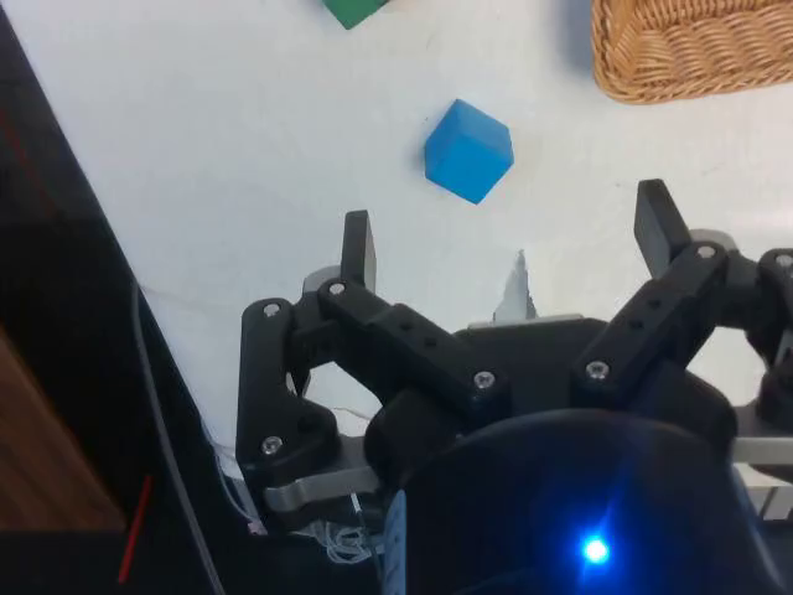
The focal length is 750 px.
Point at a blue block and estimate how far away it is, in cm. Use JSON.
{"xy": [467, 149], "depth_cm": 55.4}
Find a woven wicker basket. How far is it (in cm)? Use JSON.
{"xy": [684, 52], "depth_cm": 52.0}
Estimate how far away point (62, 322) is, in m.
1.426
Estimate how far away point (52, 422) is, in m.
0.960
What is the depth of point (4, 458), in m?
1.010
